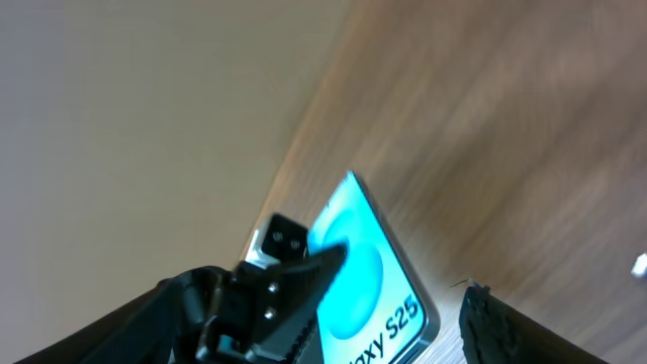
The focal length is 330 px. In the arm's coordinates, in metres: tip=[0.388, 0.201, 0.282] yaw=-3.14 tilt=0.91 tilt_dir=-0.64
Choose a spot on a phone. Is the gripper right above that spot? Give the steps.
Phone: pixel (378, 322)
Where the gripper would land: (552, 235)
Gap right in the image ~ -0.019 m
Gap up in the image ~ -0.025 m
Image right, in the arm's axes = (cos(yaw), sin(yaw)) = (cos(-3.14), sin(-3.14)) = (-1.000, -0.002)
Image up, in the arm's axes = (-sin(yaw), cos(yaw)) = (0.002, -1.000)
Move = gap right * image right + gap up * image up = -0.019 * (-1.000, -0.002) + (-0.025) * (0.002, -1.000) = (0.019, 0.025) m
Goal = tip + move = (0.388, 0.201) + (0.019, 0.025) = (0.407, 0.226) m
Length of the move = sqrt(0.019**2 + 0.025**2) = 0.031 m
Lined up (within 0.02 m)? 0.031 >= 0.02, so no
